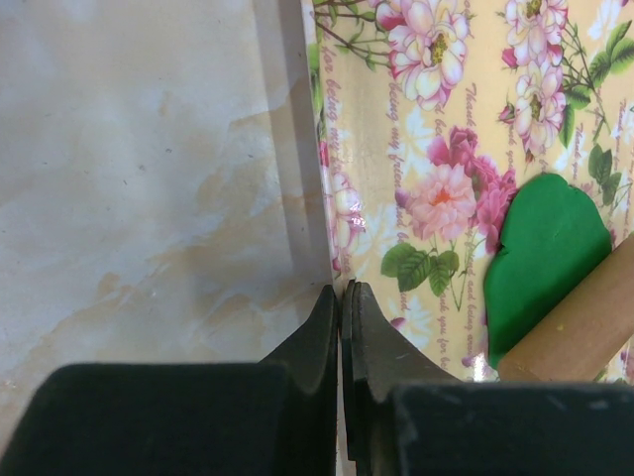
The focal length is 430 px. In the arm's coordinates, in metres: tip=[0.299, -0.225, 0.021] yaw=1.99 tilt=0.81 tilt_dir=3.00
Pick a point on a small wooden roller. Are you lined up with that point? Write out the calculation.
Small wooden roller: at (579, 336)
Going straight down, the gripper lands at: (341, 289)
Gap right in the image ≈ 0.102 m
Gap up in the image ≈ -0.030 m
Image right, in the arm's axes = (cos(yaw), sin(yaw)) = (cos(1.99), sin(1.99)) = (-0.407, 0.913)
Image up, in the arm's axes = (-sin(yaw), cos(yaw)) = (-0.913, -0.407)
Move = gap right × image right + gap up × image up = 0.102 × (-0.407, 0.913) + (-0.030) × (-0.913, -0.407) = (-0.014, 0.105) m
Target = tip + move = (0.299, -0.225) + (-0.014, 0.105) = (0.285, -0.120) m
Distance to move = √((-0.014)² + 0.105²) = 0.106 m
Lined up (within 0.02 m)? 0.106 ≥ 0.02, so no
